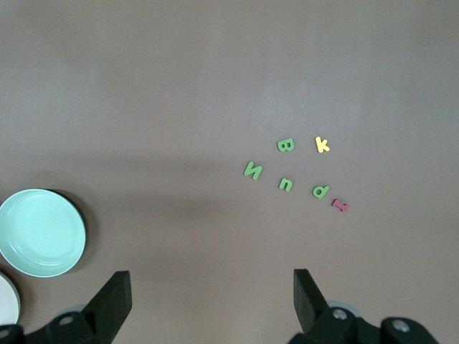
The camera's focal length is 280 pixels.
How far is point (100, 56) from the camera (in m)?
0.57
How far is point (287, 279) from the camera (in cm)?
61.7
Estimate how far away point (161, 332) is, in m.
0.65
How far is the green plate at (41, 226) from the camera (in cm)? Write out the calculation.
Actual span ≈ 19.6 cm
Edge pixels: (42, 189), (42, 276)
Apparent span = 276 - 189 = 87 px
Distance from the camera = focal length · actual span / apparent span = 280 · 19.6 / 87 = 63.1 cm
